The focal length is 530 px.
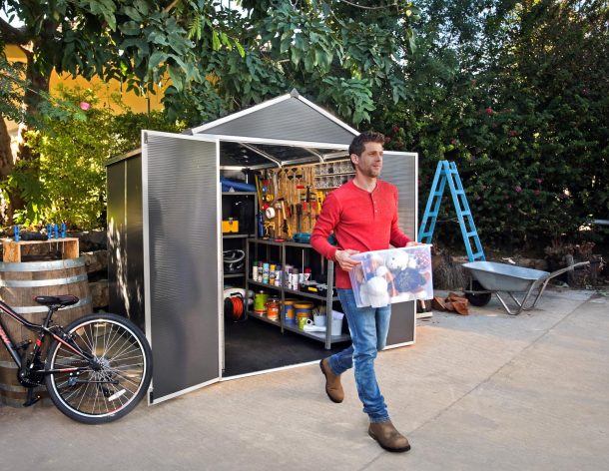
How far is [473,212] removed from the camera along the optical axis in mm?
9922

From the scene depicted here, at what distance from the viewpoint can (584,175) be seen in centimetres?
994

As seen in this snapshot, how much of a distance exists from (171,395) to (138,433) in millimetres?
555

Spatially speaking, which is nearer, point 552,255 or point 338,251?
point 338,251

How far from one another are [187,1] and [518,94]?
7.25 metres

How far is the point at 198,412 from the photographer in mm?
3895

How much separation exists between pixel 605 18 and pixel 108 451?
11033 mm

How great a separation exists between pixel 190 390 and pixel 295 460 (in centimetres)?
139

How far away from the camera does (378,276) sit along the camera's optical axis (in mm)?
3129

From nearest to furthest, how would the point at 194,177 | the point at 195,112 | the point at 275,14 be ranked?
the point at 194,177 → the point at 275,14 → the point at 195,112

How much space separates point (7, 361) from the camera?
391 centimetres

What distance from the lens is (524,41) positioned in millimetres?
10570

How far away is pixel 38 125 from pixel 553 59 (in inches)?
356

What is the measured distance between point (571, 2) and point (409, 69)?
392 cm

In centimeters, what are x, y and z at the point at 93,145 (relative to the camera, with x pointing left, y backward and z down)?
(276, -698, -118)

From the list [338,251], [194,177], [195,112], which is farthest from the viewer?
[195,112]

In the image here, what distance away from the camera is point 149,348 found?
381cm

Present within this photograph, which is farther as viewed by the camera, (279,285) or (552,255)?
(552,255)

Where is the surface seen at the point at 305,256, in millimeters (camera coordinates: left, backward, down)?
(-18, -6555, 264)

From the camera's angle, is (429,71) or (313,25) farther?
(429,71)

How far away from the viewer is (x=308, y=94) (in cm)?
860

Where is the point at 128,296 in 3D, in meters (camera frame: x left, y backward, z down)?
(1.47, -4.45, 0.51)

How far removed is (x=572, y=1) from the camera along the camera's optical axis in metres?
10.3
